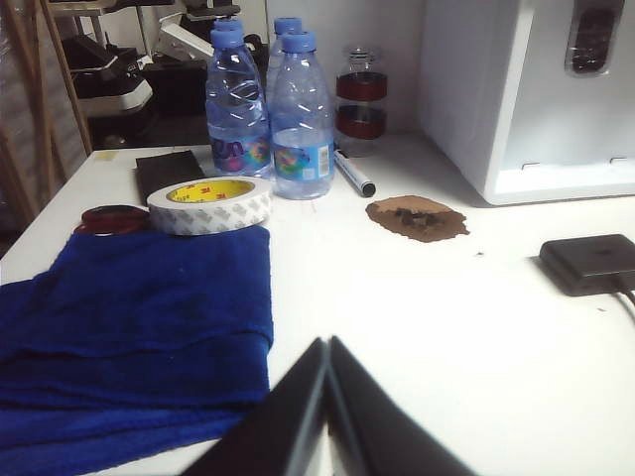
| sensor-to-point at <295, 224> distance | 44.2 centimeters |
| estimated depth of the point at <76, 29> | 253.5 centimeters |
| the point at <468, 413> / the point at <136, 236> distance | 30.3 centimeters |
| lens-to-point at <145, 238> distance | 39.5 centimeters |
